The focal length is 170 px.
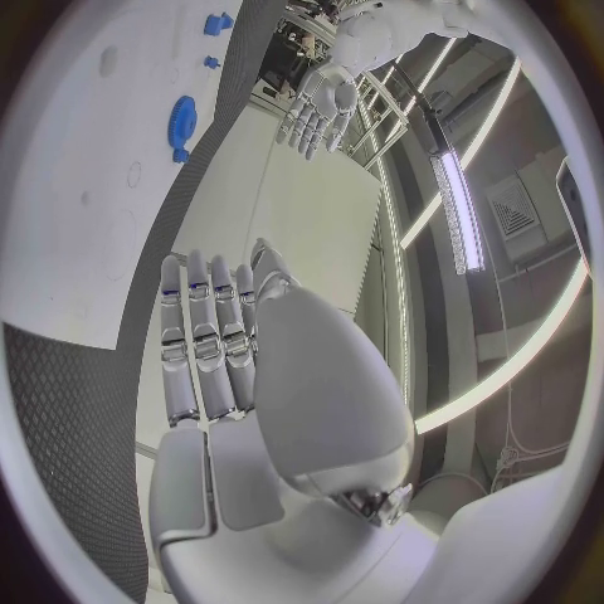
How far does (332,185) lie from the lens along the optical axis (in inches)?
38.80

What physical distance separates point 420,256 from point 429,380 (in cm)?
118.3

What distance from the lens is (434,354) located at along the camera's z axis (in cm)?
144.9

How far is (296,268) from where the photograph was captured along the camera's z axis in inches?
40.32

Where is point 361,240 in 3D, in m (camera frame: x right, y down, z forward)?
(0.478, -0.358, 1.164)

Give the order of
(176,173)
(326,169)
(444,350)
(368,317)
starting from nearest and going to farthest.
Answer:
(176,173) < (326,169) < (444,350) < (368,317)

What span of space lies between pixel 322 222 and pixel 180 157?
930 mm

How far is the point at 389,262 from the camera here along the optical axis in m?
1.952

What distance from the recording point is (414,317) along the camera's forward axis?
1.617 m

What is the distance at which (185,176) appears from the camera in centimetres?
26.3

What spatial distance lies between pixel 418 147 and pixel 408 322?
170.2 centimetres

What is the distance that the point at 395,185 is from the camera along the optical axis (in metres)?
1.785

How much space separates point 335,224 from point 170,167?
3.302 ft

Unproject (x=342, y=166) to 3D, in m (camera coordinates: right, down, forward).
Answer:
(0.309, -0.723, 0.974)

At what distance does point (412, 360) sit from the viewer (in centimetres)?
148.9

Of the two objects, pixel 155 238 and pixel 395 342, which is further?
pixel 395 342

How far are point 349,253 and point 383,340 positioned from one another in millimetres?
1226

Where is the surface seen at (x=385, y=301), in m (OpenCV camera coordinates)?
(1.108, -0.003, 1.943)

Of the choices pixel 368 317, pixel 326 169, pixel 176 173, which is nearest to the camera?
pixel 176 173

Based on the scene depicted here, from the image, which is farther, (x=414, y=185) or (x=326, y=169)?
(x=414, y=185)

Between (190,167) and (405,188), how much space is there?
2256 mm

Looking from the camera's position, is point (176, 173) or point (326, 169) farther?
point (326, 169)

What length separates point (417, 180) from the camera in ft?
4.879
